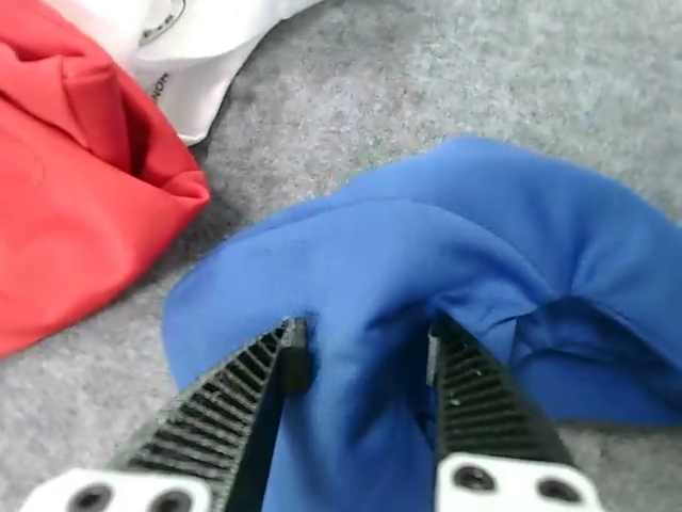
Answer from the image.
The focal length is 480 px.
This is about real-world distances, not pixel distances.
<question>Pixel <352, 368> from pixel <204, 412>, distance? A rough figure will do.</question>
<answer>My estimate is 5 cm.</answer>
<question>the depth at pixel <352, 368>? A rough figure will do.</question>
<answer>13 cm.</answer>
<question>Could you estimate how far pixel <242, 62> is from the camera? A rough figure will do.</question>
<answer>Its depth is about 18 cm.</answer>
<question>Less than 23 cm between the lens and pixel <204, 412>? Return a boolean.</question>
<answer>True</answer>
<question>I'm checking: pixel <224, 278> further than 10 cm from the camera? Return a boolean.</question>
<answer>True</answer>
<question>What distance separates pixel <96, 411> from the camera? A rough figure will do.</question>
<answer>I'd estimate 18 cm.</answer>
